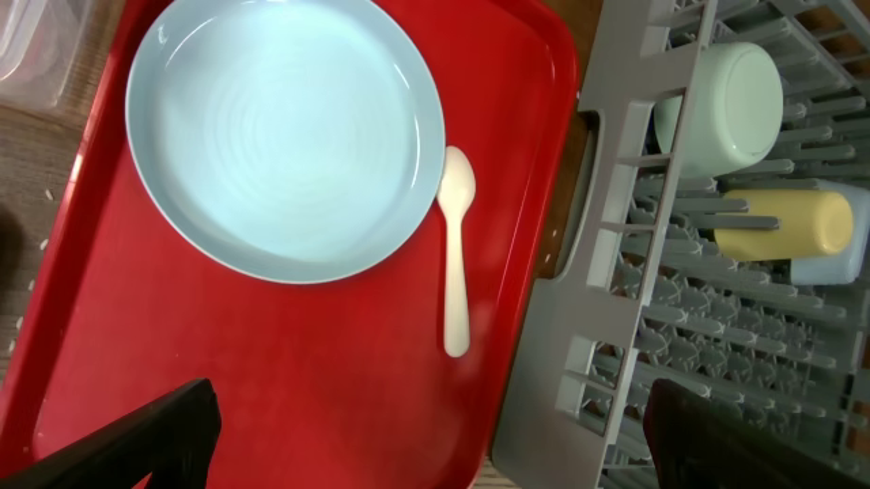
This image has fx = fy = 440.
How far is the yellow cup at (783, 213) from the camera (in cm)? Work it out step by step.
True size ≈ 6.3 cm
Edges: (783, 189), (783, 258)
Apparent size = 258 - 189 = 69 px
Depth = focal length * true size / apparent size = 440 * 6.3 / 69 = 40.2 cm
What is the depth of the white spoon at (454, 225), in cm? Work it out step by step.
True size ≈ 15.6 cm
Edges: (450, 356), (457, 148)
Apparent size = sqrt((457 - 450)^2 + (356 - 148)^2) = 208 px
Depth = focal length * true size / apparent size = 440 * 15.6 / 208 = 33.0 cm
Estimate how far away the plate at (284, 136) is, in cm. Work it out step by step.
True size ≈ 18.4 cm
Edges: (129, 141), (443, 141)
Apparent size = 443 - 129 = 314 px
Depth = focal length * true size / apparent size = 440 * 18.4 / 314 = 25.8 cm
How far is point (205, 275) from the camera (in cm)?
26.3
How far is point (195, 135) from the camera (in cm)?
25.3
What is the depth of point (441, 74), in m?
0.325
